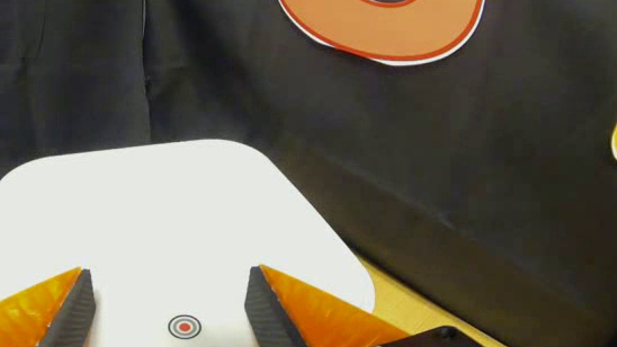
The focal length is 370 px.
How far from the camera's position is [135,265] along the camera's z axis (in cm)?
16.0

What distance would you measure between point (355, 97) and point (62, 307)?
39.1 cm

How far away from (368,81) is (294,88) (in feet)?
0.356

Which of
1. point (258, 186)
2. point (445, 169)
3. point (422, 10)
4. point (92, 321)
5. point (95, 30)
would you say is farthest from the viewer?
point (95, 30)

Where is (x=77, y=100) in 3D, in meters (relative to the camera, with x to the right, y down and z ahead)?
(-0.425, -0.151, 0.555)

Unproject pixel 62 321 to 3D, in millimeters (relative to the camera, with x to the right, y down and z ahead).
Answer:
(-74, 60, 90)

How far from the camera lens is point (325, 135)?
46.9cm

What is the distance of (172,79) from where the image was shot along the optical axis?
577 millimetres

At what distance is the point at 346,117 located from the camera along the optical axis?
1.457ft

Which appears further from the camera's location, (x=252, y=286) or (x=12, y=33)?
(x=12, y=33)

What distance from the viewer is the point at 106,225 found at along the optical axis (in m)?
0.175

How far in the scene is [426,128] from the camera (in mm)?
391

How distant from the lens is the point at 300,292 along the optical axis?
0.456ft

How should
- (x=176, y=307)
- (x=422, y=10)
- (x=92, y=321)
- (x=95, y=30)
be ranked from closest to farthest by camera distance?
(x=92, y=321)
(x=176, y=307)
(x=422, y=10)
(x=95, y=30)

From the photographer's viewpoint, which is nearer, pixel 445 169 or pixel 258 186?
pixel 258 186

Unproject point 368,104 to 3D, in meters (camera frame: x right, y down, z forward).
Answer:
(0.075, -0.089, 0.420)

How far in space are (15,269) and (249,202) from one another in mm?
145

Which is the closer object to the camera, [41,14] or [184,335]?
[184,335]

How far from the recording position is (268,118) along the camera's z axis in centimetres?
51.0

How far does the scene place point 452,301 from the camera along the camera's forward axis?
47.4 cm

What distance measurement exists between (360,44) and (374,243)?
0.999 feet

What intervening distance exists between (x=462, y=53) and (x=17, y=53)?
68.5cm

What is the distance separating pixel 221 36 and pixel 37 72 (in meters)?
0.357
